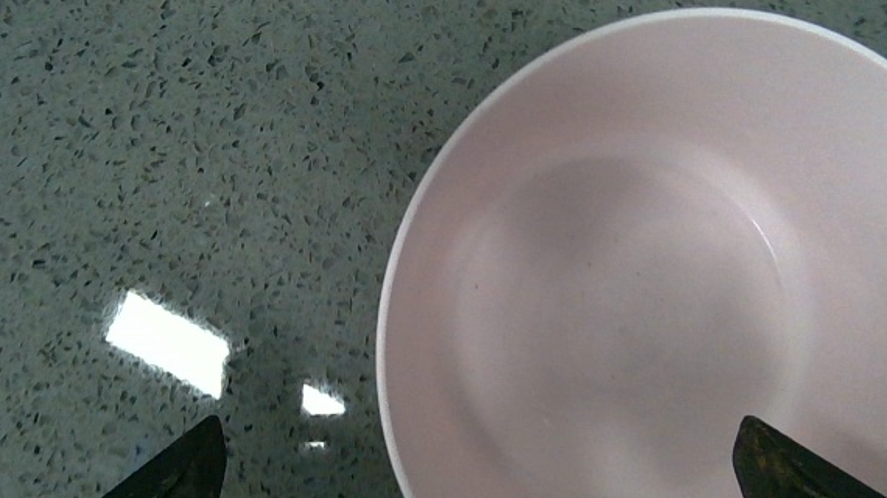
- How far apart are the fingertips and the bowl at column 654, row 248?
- 0.079 metres
